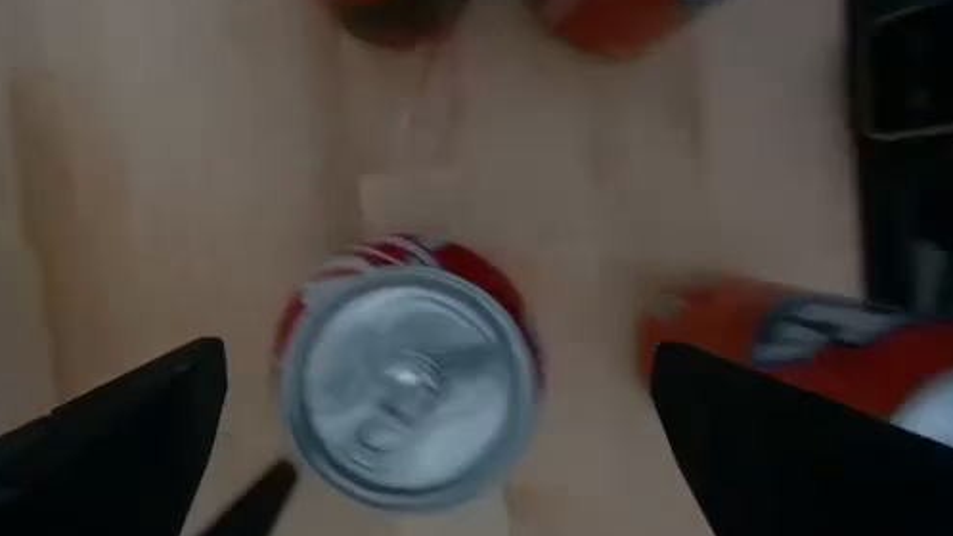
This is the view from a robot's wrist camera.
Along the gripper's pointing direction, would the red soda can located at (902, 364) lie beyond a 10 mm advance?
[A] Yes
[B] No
[A]
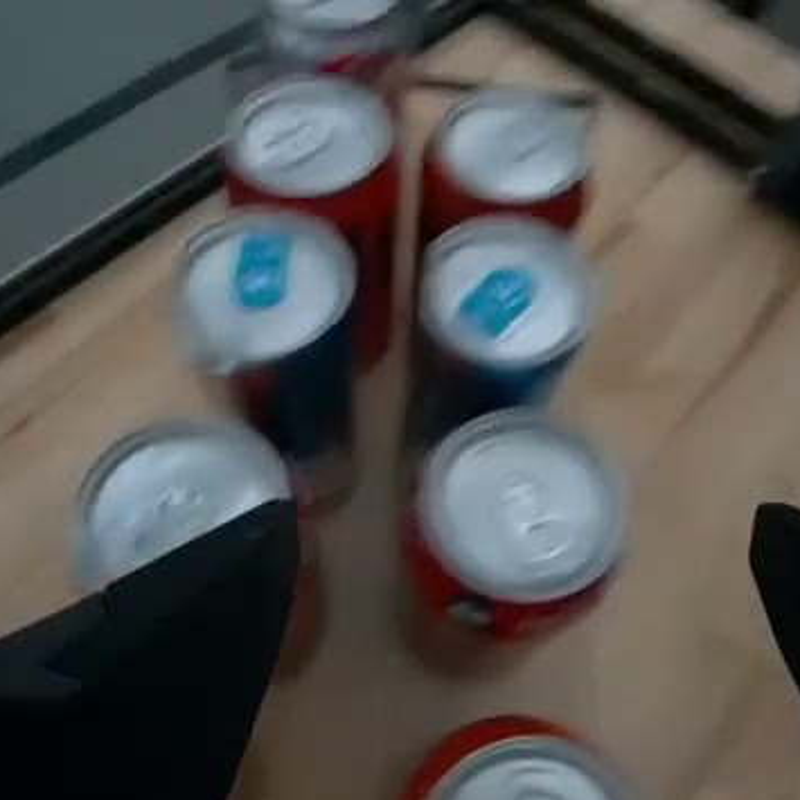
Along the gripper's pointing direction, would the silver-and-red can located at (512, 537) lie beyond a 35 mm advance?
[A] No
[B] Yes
[B]
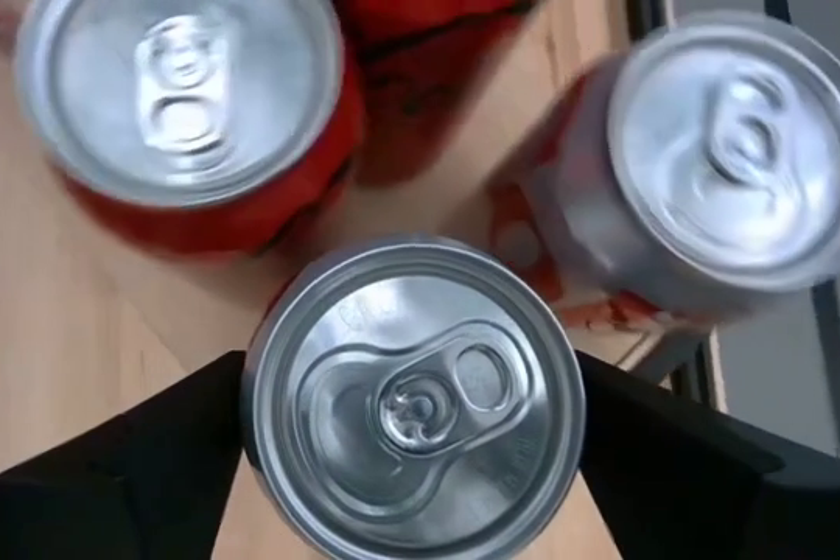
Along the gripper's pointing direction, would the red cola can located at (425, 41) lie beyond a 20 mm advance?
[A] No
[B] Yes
[B]
